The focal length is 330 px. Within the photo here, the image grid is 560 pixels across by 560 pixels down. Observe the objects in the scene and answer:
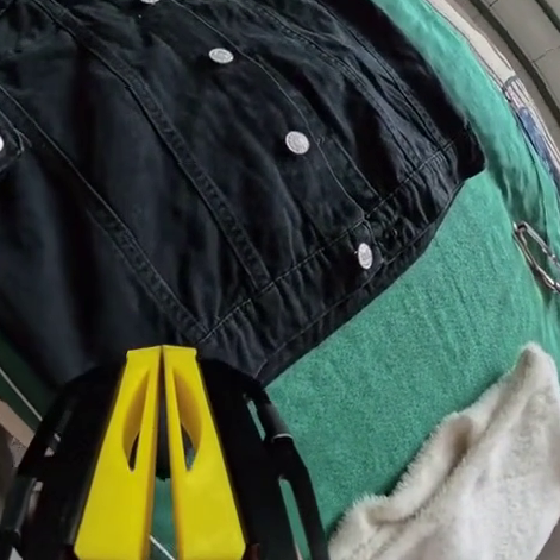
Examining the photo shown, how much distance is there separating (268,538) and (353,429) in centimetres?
27.4

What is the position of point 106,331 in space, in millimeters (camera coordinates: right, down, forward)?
(-118, 32, 206)

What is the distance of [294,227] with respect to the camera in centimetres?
28.3

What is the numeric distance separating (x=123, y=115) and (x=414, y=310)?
325mm

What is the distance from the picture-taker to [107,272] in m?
0.212

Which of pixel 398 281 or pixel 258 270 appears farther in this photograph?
pixel 398 281

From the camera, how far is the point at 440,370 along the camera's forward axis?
36.0 centimetres

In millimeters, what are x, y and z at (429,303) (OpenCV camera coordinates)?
(165, 19, 362)

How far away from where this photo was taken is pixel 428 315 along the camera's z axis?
0.360 meters

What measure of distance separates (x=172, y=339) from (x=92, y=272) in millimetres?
75

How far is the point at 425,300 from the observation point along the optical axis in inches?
14.17

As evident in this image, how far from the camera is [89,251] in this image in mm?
209

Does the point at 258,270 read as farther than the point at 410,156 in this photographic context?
No

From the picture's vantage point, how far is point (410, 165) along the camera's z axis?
346 mm

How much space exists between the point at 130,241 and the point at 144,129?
0.098 metres

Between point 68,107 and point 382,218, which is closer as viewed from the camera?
point 68,107

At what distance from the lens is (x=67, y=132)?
220mm

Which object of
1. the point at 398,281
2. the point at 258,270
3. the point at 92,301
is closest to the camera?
the point at 92,301

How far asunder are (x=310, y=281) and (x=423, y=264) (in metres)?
0.156

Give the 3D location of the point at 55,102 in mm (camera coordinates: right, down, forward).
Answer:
(-164, -156, 216)

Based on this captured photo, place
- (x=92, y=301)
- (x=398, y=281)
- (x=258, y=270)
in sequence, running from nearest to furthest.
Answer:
(x=92, y=301), (x=258, y=270), (x=398, y=281)

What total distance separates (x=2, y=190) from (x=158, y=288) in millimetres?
144

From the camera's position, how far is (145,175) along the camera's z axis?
0.237 m
